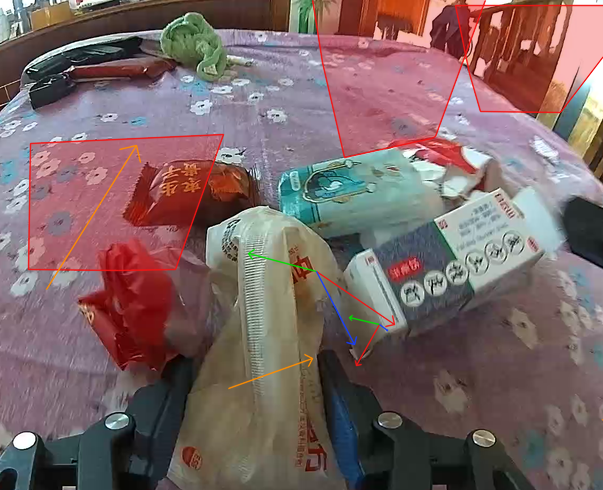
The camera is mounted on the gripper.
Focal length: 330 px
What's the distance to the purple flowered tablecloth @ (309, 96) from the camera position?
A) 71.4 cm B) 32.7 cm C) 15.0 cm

B

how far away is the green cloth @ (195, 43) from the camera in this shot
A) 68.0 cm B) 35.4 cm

B

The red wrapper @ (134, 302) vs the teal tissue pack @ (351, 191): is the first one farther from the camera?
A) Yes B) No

B

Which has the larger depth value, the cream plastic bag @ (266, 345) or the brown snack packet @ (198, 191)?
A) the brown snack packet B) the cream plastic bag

A

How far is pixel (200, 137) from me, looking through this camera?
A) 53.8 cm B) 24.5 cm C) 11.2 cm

B

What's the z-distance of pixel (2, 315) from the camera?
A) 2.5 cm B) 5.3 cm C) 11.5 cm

C

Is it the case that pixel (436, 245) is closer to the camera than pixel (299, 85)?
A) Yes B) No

A

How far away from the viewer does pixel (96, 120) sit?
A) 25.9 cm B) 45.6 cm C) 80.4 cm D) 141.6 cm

A

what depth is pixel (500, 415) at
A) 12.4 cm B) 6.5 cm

A

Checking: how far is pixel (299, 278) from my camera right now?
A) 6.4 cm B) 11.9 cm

B

